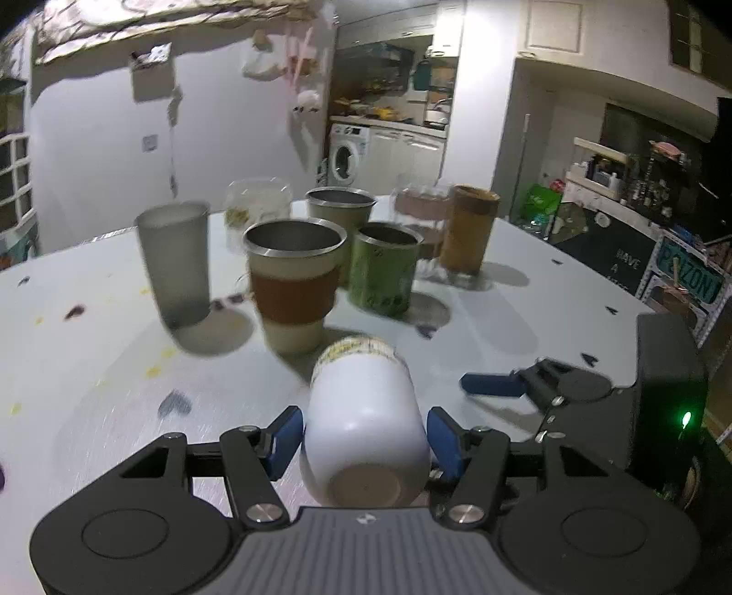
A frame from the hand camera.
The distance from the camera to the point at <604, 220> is 1.4 m.
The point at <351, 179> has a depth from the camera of 2.9 m.
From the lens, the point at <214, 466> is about 0.1 m away.
